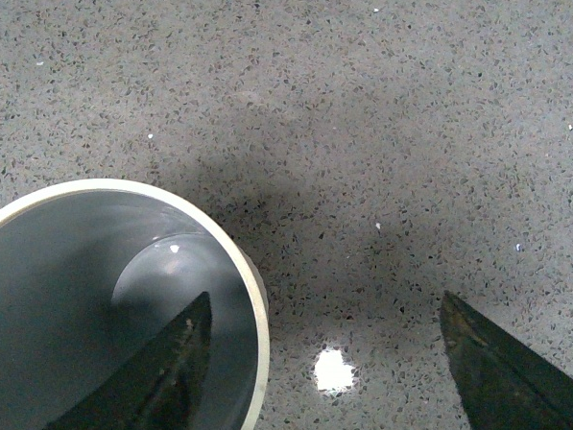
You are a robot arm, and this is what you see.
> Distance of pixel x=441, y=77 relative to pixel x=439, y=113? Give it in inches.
0.8 inches
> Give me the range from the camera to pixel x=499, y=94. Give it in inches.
7.8 inches
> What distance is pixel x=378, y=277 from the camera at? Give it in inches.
7.2 inches
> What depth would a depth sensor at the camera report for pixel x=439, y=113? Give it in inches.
7.7 inches
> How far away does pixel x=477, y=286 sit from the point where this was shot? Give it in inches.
7.2 inches
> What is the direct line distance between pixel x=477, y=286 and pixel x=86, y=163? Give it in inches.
7.9 inches
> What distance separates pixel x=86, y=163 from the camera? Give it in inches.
7.4 inches
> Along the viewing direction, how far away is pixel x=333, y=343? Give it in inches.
7.0 inches
